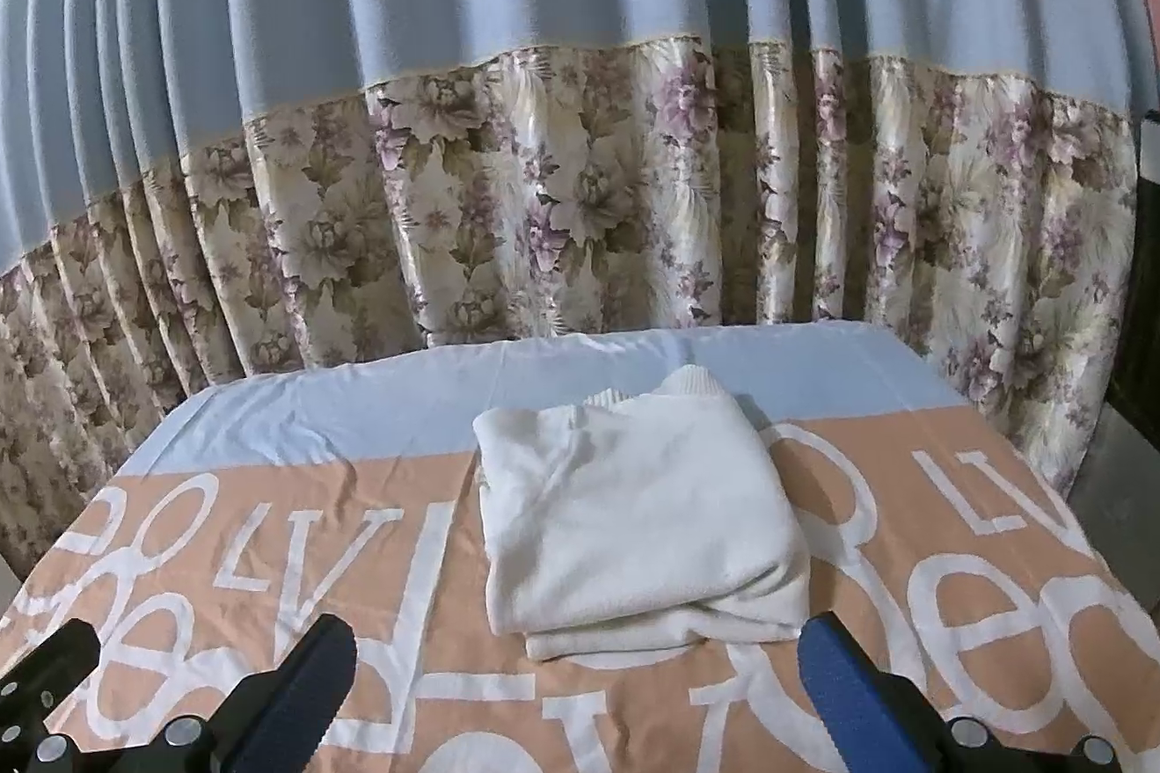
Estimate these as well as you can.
(1) The white garment at (642, 521): how wide in centimeters?
Solution: roughly 18.3 cm
